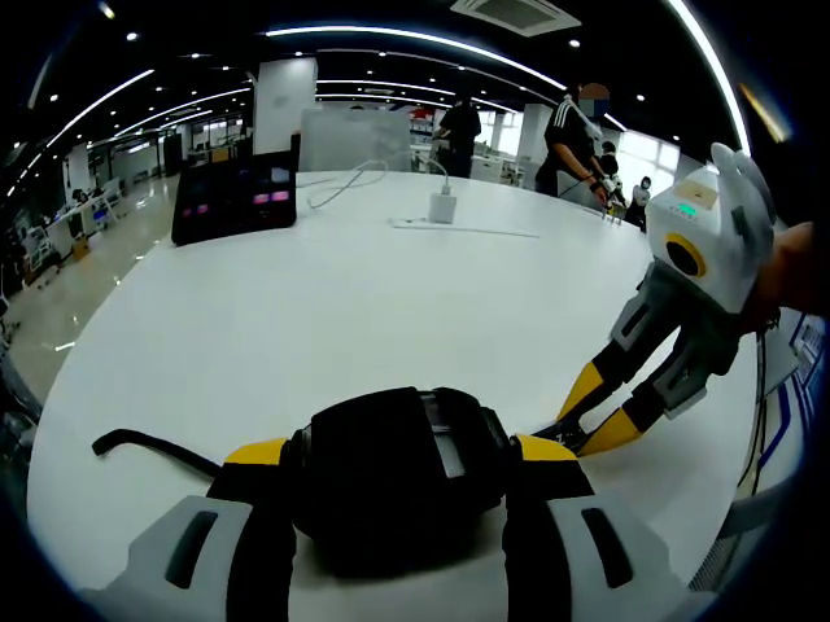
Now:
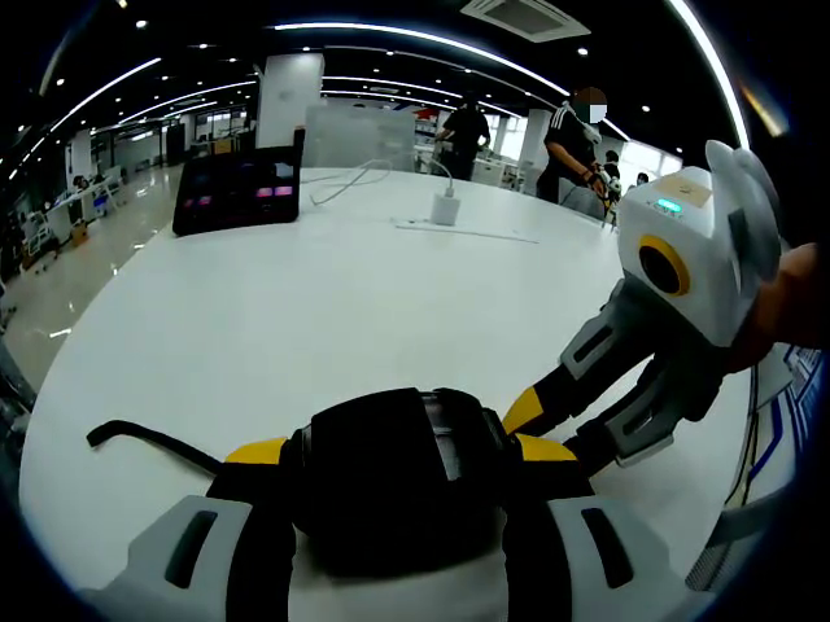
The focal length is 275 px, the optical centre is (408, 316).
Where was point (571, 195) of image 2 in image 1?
[572, 189]
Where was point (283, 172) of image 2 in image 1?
[278, 178]
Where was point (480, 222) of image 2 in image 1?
[478, 218]
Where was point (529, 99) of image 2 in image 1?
[525, 93]
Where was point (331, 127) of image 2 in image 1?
[326, 131]
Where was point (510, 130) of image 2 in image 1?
[506, 125]
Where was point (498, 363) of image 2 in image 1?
[500, 359]
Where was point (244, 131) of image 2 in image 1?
[241, 138]
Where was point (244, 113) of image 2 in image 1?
[240, 120]
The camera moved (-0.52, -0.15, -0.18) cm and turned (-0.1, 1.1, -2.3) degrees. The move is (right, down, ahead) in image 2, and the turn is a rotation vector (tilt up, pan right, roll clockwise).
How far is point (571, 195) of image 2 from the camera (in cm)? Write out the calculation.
Match in image 1: (572, 189)
Lens distortion: too large to triangulate
Depth ≈ 115.5 cm
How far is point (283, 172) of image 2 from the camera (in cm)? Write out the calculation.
Match in image 1: (278, 178)
Lens distortion: too large to triangulate
Depth ≈ 38.2 cm
